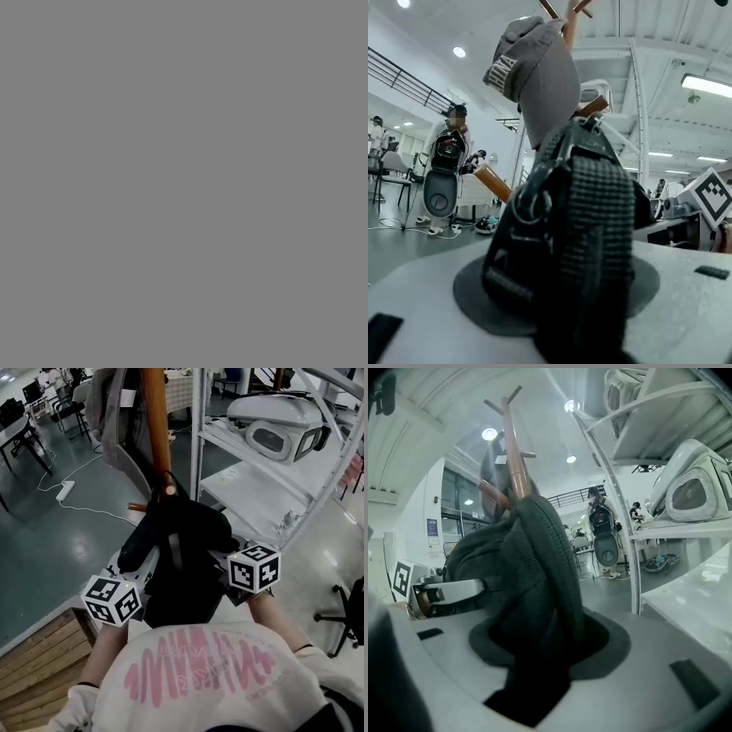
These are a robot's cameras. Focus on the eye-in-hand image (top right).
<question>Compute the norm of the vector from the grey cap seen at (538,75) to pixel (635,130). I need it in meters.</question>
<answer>I'd say 0.69 metres.</answer>
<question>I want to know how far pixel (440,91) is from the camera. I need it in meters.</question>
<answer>Maybe 4.09 metres.</answer>
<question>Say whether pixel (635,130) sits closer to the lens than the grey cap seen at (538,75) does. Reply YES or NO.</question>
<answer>NO.</answer>
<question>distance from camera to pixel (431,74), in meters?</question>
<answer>Depth: 3.47 metres.</answer>
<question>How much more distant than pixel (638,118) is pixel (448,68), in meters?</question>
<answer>The gap is 3.36 metres.</answer>
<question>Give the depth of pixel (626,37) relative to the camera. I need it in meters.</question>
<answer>Maybe 1.03 metres.</answer>
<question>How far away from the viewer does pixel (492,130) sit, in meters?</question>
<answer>Its depth is about 4.65 metres.</answer>
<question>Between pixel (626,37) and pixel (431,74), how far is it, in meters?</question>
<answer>I get 6.30 metres.</answer>
